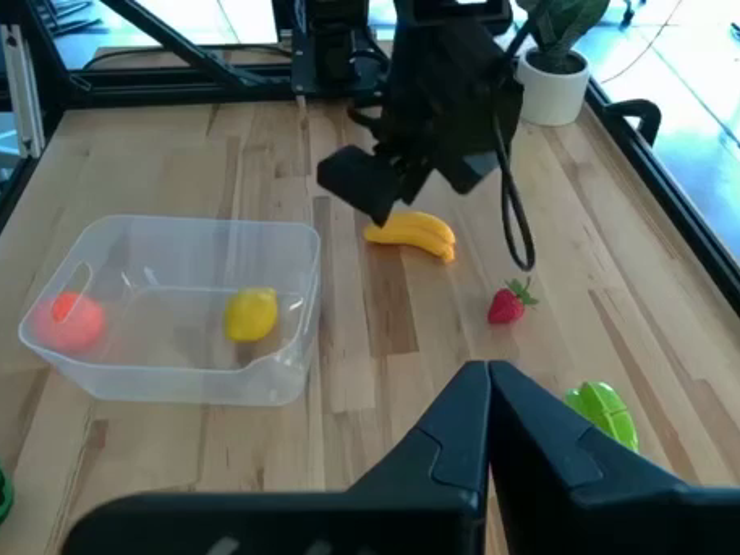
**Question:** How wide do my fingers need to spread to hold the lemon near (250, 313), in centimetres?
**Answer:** The lemon near (250, 313): about 4.3 cm.

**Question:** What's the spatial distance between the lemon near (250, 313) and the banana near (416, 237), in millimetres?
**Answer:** roughly 180 mm

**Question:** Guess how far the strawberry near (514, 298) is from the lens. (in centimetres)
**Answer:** It's roughly 48.6 cm from the lens.

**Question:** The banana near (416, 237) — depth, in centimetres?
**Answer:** 53.6 cm from the camera.

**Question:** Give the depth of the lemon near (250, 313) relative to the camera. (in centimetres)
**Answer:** Roughly 45.0 cm.

